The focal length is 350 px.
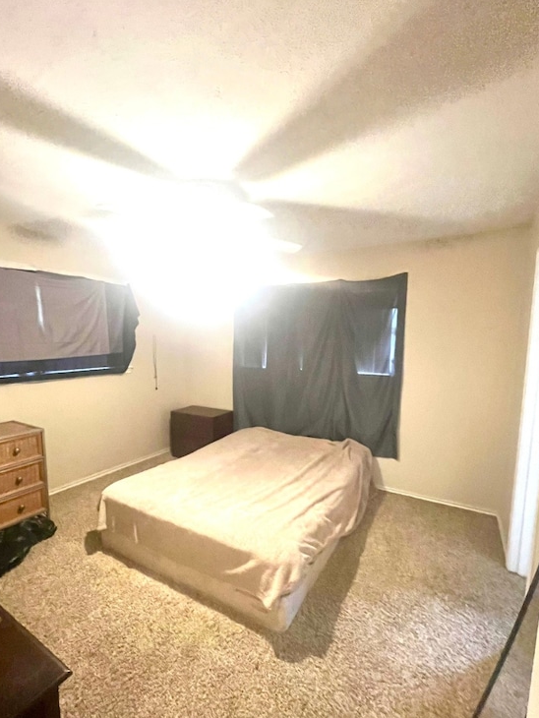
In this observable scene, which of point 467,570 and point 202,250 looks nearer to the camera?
point 467,570

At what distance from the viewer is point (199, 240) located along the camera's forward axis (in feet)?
8.65

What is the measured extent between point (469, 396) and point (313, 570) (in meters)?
2.01

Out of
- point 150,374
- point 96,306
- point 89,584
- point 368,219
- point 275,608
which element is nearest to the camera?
point 275,608

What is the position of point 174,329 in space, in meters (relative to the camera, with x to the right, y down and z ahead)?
(-1.18, -0.36, 4.32)

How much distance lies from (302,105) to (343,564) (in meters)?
2.46

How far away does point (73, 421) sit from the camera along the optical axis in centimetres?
324

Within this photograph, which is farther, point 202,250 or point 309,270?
point 309,270

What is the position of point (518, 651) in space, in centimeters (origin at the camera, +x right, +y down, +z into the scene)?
(90, 107, 127)

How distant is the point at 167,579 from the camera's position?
6.65 feet

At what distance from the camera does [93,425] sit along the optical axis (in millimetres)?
3432

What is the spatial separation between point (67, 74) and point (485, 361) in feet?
10.4

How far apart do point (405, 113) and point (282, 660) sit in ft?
7.64

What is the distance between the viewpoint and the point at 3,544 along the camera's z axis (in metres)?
2.12

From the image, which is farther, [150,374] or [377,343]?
[150,374]

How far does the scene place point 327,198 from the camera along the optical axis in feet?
7.33

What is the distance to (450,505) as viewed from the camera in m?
3.14

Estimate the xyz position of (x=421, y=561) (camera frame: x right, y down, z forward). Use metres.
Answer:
(1.00, 1.35, 2.32)

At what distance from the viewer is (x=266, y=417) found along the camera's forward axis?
396 cm

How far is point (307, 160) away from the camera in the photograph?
1.75 meters

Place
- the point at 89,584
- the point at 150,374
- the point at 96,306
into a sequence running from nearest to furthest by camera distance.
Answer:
the point at 89,584 → the point at 96,306 → the point at 150,374

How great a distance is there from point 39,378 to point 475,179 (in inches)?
135

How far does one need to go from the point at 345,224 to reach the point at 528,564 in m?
2.54
